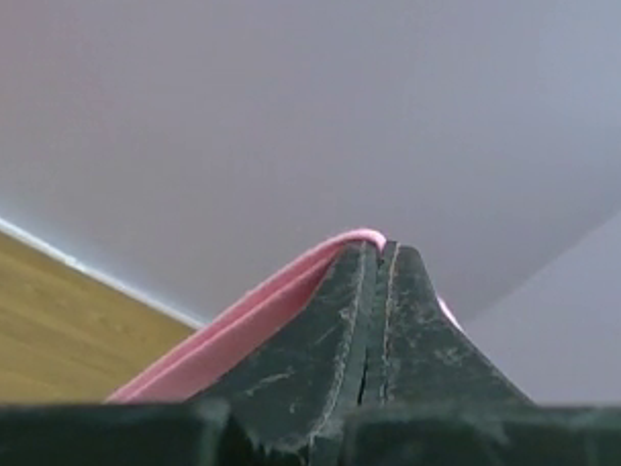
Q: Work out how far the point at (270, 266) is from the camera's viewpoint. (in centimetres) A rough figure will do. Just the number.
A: 115
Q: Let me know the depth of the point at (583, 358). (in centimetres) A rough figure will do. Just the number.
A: 114
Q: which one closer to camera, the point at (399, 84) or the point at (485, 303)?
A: point at (399, 84)
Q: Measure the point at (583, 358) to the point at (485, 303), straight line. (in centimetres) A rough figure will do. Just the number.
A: 20
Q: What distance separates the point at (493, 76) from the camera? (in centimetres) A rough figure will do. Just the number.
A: 97
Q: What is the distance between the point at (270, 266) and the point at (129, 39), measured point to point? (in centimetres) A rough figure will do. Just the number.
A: 40
